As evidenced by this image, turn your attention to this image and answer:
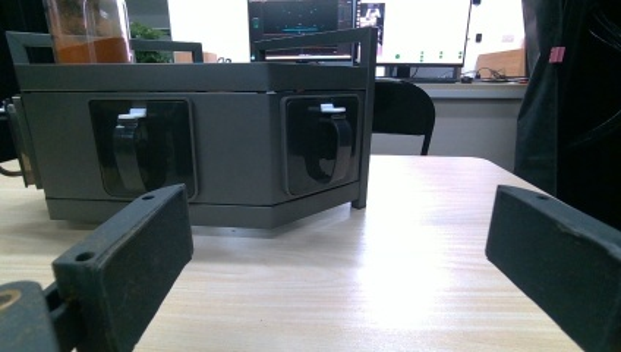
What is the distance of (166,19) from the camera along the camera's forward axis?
4.027 meters

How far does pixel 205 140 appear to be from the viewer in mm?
271

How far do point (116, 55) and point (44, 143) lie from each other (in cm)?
10.3

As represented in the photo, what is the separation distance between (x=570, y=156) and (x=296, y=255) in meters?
1.389

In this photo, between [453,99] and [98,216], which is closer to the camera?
[98,216]

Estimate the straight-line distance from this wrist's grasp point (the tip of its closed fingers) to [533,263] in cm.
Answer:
6.0

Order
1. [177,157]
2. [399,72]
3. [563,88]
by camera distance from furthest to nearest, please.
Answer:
[399,72], [563,88], [177,157]

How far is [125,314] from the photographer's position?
6.6cm

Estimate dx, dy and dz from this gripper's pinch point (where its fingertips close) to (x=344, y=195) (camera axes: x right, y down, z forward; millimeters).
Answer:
(30, 15, 236)

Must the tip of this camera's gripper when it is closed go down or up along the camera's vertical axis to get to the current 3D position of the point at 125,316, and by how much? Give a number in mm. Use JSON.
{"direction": "down", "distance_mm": 22}

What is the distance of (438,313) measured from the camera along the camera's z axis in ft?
0.672

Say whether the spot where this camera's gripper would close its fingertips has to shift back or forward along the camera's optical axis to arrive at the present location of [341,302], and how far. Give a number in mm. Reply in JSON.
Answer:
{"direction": "forward", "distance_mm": 103}

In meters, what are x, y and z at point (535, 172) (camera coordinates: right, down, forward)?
(0.900, -0.015, 1.263)

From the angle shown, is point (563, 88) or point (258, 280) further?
point (563, 88)

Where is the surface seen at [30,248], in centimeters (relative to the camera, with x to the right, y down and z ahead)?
(-24.7, 6.4, 28.0)

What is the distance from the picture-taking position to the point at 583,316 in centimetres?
6.9

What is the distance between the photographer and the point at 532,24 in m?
1.191

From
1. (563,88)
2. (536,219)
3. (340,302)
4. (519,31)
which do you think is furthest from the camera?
(519,31)

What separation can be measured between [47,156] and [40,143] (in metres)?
0.013

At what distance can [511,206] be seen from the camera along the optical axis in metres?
0.089

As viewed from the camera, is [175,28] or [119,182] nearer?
[119,182]

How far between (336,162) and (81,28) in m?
0.261

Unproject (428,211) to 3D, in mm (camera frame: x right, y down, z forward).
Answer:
(139, 42, 372)

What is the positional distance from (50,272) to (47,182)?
3.94 inches

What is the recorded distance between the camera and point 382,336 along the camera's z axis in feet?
0.609

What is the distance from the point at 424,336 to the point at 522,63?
2098 millimetres

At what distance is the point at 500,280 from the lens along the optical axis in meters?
0.238
